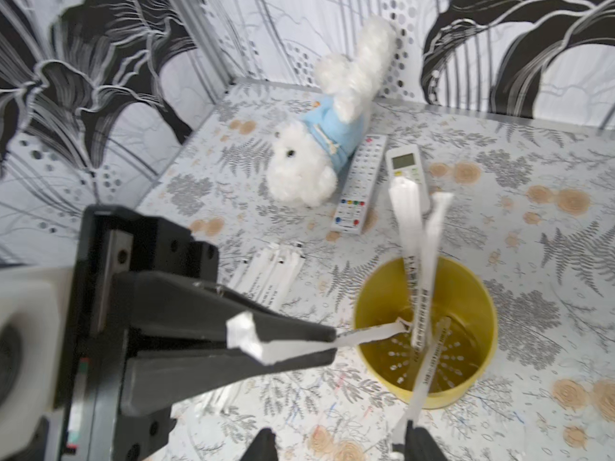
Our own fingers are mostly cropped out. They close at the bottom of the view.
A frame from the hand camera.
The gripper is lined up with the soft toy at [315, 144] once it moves 1.7 inches left and 1.0 inches up.
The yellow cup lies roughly 9.0 inches from the fingertips.
